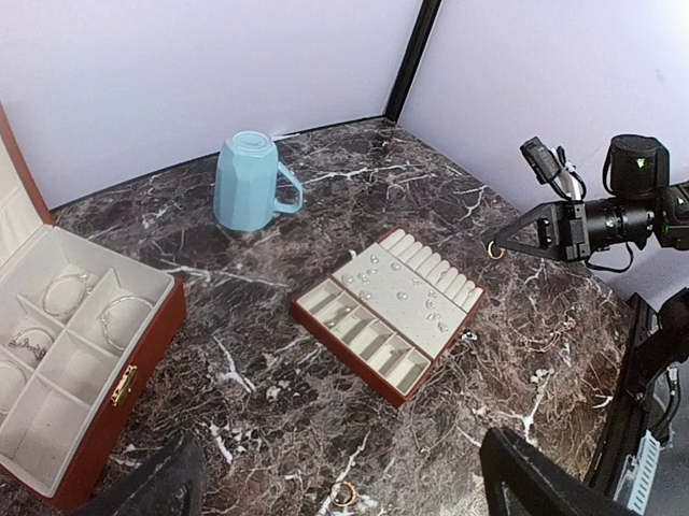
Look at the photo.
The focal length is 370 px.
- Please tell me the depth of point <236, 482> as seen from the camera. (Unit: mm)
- approx. 265 millimeters
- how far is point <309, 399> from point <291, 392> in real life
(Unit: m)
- approx. 0.018 meters
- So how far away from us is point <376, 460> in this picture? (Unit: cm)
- approx. 30.5 centimeters
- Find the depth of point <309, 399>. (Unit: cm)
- approx. 33.5 centimeters
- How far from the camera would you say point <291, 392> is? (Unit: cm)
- approx. 33.6 centimeters
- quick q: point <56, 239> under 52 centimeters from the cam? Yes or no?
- yes
